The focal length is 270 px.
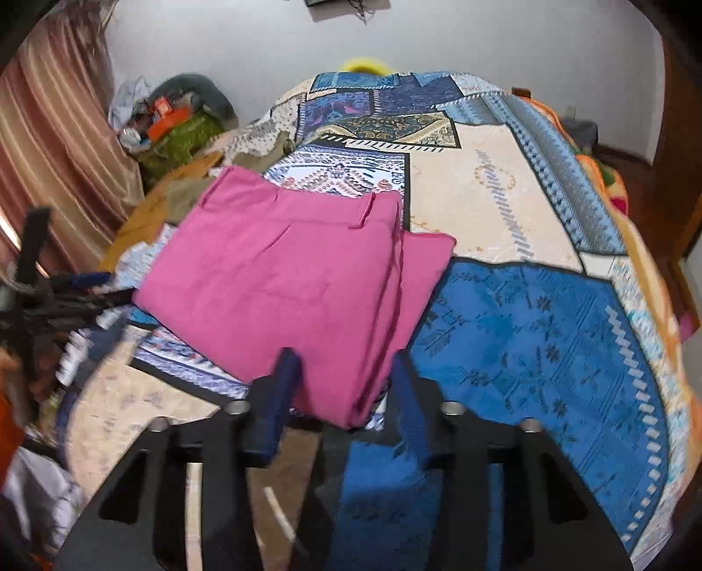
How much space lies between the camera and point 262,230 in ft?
0.649

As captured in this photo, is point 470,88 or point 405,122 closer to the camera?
point 405,122

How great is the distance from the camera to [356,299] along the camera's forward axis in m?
0.144

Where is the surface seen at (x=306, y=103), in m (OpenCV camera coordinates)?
(-0.101, -0.506, 0.601)

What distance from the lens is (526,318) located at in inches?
6.00

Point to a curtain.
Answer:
(57, 145)

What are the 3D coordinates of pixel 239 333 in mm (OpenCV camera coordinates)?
(-59, 24, 144)

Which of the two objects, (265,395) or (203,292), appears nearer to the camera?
(265,395)

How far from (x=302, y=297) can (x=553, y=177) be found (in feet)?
1.089

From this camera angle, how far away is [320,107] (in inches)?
22.85

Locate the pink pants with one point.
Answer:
(285,281)

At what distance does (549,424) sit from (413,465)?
0.277 feet

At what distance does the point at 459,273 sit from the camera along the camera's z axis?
0.601 ft

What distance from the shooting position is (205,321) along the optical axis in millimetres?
154

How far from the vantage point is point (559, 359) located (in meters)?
0.130

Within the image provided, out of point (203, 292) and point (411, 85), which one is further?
point (411, 85)

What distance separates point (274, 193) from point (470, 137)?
0.992 ft

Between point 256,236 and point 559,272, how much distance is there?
0.245 meters

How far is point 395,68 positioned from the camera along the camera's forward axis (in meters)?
1.077
